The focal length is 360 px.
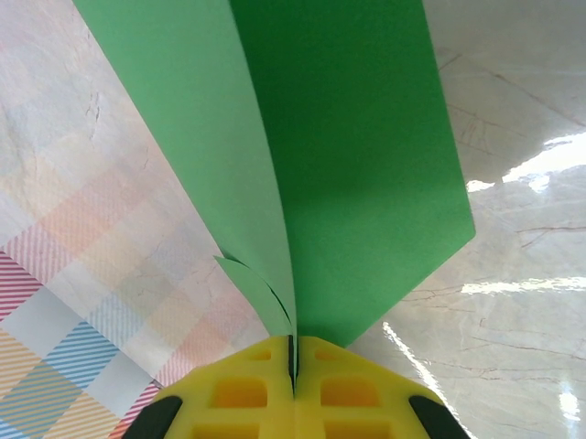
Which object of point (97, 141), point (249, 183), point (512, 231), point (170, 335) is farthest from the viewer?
point (170, 335)

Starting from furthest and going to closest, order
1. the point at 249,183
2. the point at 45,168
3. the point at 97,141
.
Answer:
the point at 45,168 → the point at 97,141 → the point at 249,183

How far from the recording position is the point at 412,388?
0.065m

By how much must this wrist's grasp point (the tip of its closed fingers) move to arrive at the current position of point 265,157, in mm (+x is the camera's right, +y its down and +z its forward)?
(-8, -52, 6)

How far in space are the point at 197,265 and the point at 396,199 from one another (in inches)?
5.51

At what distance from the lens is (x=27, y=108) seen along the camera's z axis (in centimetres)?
17.7

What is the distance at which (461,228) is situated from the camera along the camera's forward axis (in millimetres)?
94

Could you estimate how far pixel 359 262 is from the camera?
0.105 meters

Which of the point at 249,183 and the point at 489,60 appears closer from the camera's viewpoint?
the point at 489,60

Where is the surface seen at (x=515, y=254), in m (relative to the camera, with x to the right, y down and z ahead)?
(0.060, 0.009, 0.093)

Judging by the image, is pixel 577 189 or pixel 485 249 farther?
pixel 485 249

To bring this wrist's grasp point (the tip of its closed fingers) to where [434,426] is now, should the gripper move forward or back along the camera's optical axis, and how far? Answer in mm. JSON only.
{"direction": "back", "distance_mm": 39}

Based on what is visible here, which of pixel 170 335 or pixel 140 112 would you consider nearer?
pixel 140 112

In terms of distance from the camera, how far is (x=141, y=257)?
0.239m

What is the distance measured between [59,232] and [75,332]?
390mm

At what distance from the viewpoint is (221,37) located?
8.3 cm

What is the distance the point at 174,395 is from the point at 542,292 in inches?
3.80

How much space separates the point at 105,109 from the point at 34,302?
1.883 feet

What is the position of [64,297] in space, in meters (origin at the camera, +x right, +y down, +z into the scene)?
(-0.330, 0.114, 0.526)

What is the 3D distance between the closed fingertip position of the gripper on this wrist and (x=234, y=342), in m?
0.182

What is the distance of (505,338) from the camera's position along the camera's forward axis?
11.7cm

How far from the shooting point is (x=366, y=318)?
121 millimetres

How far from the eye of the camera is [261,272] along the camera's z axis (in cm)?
13.7

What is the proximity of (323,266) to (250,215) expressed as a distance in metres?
0.031

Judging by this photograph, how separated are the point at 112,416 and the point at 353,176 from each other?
0.716 metres

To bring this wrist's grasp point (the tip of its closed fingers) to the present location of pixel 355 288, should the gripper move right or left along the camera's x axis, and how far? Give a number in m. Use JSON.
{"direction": "right", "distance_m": 0.019}

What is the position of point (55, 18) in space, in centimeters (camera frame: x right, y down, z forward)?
(-8.0, -6.9, 12.2)
